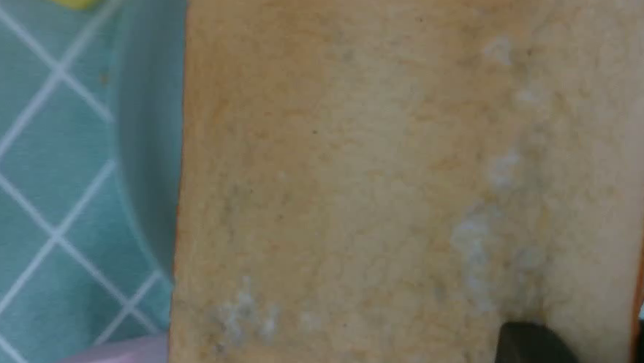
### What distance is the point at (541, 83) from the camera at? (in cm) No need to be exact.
12 centimetres

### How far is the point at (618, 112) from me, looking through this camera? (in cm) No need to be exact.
11 centimetres

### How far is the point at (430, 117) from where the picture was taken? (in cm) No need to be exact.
13 centimetres

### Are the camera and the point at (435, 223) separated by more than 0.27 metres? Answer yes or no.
no

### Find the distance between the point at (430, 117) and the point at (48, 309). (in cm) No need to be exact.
19 centimetres

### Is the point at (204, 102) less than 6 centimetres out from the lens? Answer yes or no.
no

